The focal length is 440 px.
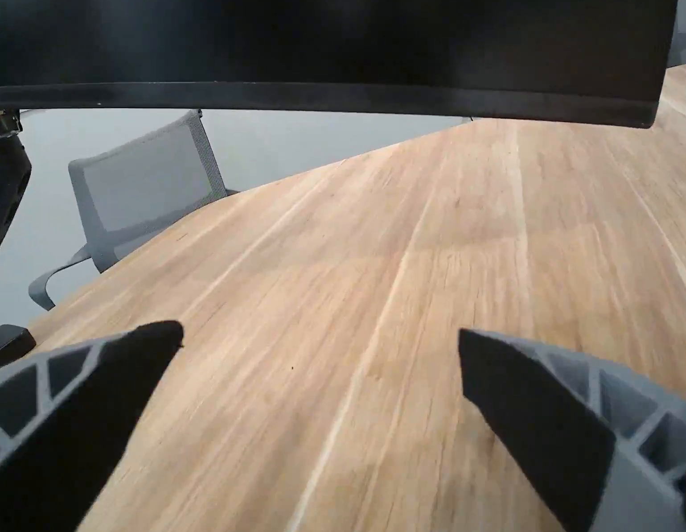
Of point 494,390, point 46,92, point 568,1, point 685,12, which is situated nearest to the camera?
point 494,390

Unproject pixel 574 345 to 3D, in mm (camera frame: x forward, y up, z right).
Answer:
(202, -38, 108)

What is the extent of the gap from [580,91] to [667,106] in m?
0.342

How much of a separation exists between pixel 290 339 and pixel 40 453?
233 millimetres

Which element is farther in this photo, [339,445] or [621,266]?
[621,266]

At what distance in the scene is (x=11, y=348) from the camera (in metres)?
0.427

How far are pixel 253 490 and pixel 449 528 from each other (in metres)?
0.087

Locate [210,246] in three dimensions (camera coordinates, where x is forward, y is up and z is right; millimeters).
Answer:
(554, 23, -172)

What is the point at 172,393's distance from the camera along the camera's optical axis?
283 millimetres

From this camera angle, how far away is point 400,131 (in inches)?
96.60

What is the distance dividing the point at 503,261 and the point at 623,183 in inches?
5.09

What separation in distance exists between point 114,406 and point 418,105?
18.5 cm

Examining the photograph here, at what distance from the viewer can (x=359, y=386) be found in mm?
231

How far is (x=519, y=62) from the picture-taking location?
7.60 inches

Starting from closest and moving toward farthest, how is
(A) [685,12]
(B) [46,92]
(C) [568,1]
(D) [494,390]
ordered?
(D) [494,390], (C) [568,1], (B) [46,92], (A) [685,12]

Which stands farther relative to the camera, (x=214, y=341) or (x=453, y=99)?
(x=214, y=341)

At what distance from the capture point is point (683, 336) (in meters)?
0.179

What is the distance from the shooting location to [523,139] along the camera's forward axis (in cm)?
49.6

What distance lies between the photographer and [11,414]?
0.069 metres

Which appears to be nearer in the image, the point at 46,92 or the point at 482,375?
the point at 482,375

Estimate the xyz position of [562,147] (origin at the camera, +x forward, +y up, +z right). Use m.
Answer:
(0.430, 0.118, 0.226)

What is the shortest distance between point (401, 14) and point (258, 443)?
0.719 feet

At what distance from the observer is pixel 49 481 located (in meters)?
0.064
